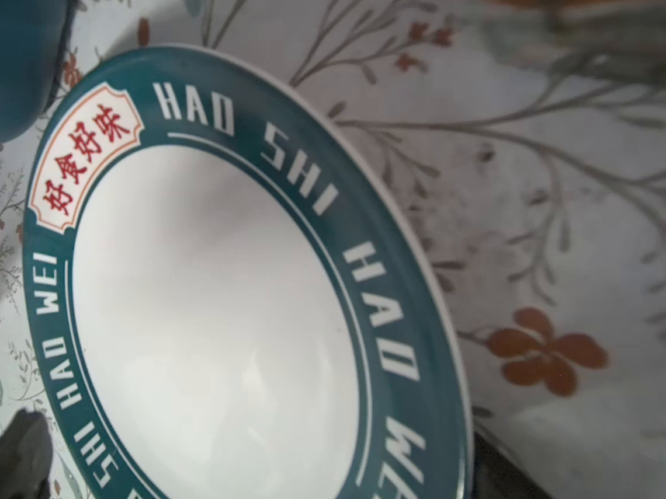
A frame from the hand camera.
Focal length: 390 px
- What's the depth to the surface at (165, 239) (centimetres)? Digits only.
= 12.7
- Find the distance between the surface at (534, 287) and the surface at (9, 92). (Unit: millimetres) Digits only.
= 174
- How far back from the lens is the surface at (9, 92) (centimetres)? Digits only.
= 12.0
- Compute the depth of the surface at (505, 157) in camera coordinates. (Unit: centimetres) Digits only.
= 9.2
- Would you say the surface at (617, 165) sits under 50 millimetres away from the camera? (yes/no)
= no
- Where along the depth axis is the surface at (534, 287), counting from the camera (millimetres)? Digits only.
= 96
